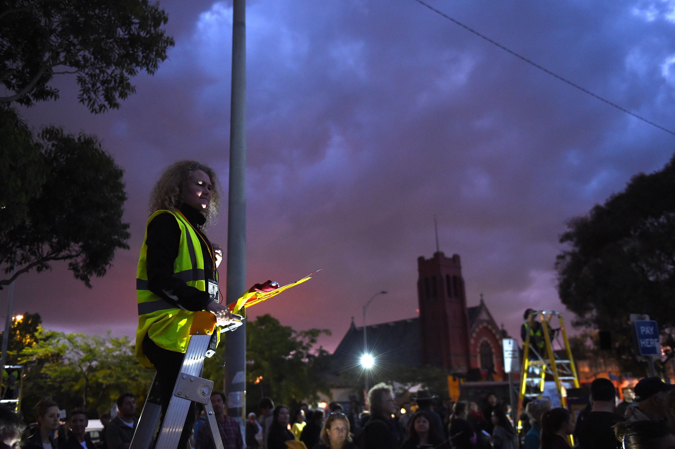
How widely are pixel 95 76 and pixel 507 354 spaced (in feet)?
37.7

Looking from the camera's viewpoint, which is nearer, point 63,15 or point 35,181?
point 35,181

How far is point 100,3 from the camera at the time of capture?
1042cm

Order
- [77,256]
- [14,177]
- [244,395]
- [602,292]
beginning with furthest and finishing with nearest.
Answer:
[602,292] → [77,256] → [14,177] → [244,395]

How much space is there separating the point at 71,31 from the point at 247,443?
371 inches

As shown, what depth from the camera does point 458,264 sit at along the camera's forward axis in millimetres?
66125

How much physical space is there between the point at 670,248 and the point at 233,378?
82.0 feet

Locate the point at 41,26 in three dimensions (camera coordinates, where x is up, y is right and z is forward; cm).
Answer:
(424, -632, 1059)

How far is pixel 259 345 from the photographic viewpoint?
1209 inches

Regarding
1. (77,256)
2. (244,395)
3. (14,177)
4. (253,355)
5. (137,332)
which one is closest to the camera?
(137,332)

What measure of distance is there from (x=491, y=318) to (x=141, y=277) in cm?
7037

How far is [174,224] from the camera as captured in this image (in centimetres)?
251

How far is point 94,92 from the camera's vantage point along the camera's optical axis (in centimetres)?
1166

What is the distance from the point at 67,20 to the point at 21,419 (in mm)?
10498

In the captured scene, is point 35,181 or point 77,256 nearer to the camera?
point 35,181

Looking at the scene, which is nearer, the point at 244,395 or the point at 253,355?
the point at 244,395

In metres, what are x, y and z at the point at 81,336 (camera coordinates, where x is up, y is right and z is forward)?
(-6.96, -15.93, 30.77)

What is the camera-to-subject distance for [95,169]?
12305mm

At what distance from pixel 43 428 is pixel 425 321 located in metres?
62.5

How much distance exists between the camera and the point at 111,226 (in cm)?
1290

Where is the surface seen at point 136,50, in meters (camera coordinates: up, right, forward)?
(4.04, -4.67, 11.51)

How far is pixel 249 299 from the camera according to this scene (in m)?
2.55

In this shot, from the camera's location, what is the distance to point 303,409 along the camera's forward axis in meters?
13.1
